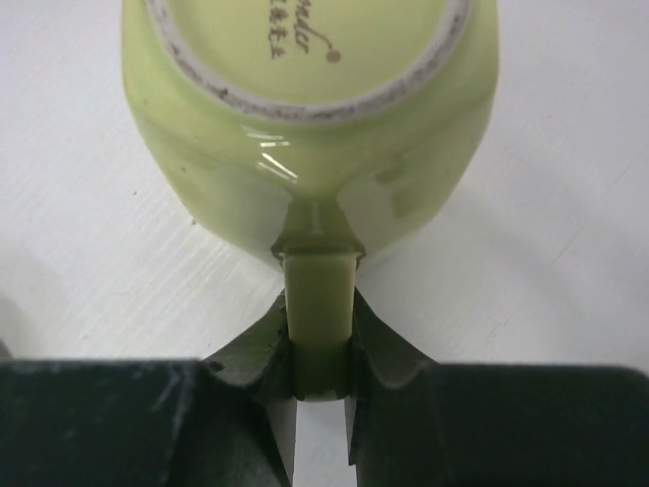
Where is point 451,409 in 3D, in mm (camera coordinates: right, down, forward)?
(10, 13, 32)

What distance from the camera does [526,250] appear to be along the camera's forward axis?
164 mm

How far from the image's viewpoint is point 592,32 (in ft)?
0.561

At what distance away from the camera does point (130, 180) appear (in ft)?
0.563

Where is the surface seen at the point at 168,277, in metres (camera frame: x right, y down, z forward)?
(-0.067, 0.013, 0.167)

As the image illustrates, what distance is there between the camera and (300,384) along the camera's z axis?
0.324ft

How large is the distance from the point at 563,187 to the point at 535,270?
1.47 inches

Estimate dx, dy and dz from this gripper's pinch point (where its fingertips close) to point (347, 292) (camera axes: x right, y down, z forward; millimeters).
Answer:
(6, -8, -65)

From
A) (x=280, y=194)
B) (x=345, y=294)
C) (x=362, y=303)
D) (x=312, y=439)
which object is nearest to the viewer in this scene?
(x=280, y=194)

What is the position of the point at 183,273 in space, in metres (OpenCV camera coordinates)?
(-0.061, 0.012, 0.167)

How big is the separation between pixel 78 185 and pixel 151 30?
147mm

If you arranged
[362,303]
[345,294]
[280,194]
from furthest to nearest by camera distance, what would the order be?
[362,303] > [345,294] > [280,194]

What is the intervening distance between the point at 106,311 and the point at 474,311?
154 mm

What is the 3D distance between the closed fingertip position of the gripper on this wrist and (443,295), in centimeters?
5.2

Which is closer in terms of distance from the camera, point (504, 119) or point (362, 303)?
point (362, 303)

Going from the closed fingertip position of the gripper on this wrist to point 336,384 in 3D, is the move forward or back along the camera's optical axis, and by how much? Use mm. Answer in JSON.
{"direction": "back", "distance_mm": 49}

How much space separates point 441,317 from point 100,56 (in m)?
0.189

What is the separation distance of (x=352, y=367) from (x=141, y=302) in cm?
12.2

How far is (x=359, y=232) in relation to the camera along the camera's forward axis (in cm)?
7.2

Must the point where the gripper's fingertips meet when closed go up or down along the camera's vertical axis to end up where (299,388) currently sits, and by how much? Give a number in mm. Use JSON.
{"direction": "down", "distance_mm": 18}

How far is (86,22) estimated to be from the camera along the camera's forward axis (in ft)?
0.586

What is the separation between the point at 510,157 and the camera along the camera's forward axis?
0.549 feet

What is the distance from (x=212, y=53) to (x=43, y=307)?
0.545ft

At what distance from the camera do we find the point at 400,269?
0.165 m

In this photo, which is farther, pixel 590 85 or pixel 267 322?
pixel 590 85

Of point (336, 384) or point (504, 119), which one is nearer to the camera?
point (336, 384)

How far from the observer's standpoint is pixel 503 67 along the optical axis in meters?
0.170
